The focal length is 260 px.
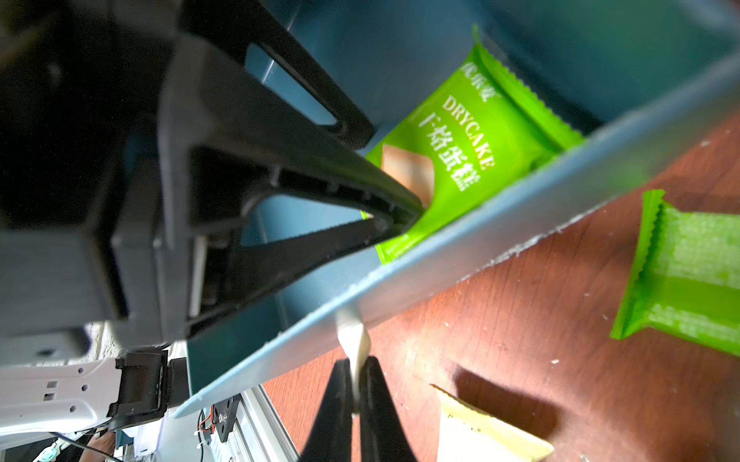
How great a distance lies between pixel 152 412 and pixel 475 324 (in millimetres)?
473

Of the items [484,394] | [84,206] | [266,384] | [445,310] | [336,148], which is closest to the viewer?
[84,206]

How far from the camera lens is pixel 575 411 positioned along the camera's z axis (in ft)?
0.359

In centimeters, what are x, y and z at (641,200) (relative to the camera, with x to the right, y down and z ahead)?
(11.1, -1.0, 10.2)

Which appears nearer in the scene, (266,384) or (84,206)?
(84,206)

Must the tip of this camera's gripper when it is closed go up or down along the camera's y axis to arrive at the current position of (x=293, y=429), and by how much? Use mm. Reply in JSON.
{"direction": "down", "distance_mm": 139}

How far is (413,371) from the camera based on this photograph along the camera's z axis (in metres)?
0.168

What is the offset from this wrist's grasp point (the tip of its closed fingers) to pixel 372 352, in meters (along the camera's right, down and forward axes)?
(0.008, 0.036, 0.100)

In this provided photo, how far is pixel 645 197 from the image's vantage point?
98mm

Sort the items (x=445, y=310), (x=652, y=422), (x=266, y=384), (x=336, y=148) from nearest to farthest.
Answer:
(x=336, y=148), (x=652, y=422), (x=445, y=310), (x=266, y=384)

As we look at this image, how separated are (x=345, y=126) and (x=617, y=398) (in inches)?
6.17

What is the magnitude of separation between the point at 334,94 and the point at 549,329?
0.143m

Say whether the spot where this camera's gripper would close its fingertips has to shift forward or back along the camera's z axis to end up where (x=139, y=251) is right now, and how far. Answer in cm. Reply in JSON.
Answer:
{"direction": "back", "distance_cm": 4.5}

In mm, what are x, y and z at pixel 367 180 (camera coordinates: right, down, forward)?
(2, -13, 77)

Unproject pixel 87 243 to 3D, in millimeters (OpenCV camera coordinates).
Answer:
(-51, 3, 48)

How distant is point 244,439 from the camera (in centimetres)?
32.4

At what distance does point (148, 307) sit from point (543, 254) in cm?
15.2

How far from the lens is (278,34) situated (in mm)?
107

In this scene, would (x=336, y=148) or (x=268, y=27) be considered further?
(x=268, y=27)

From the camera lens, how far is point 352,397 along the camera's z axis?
2.97 inches

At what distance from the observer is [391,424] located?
6.2 centimetres

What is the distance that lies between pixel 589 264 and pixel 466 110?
8.3 cm

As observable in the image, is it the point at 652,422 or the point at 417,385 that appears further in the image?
the point at 417,385

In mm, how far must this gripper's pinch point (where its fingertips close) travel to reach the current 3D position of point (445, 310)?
80

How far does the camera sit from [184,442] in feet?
1.356

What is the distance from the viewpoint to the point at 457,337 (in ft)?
0.492

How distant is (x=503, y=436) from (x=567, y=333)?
5.1 cm
